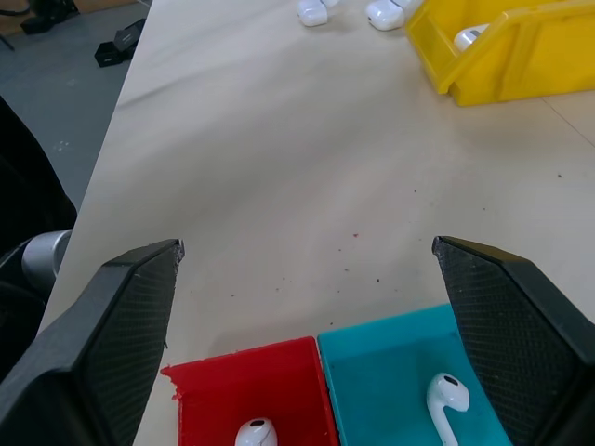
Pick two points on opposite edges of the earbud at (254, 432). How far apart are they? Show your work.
Physical span: about 1.5 cm
Edges: (239, 432), (274, 432)
Apparent span = 274 - 239 = 35 px
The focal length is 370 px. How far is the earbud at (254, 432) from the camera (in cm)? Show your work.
Distance from the camera = focal length * physical span / apparent span = 370 * 1.5 / 35 = 15.9 cm
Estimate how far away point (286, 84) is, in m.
0.378
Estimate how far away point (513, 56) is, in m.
0.275
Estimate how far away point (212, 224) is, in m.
0.266
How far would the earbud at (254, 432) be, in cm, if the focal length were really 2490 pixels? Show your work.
Distance from the camera = focal length * physical span / apparent span = 2490 * 1.5 / 35 = 106.7 cm
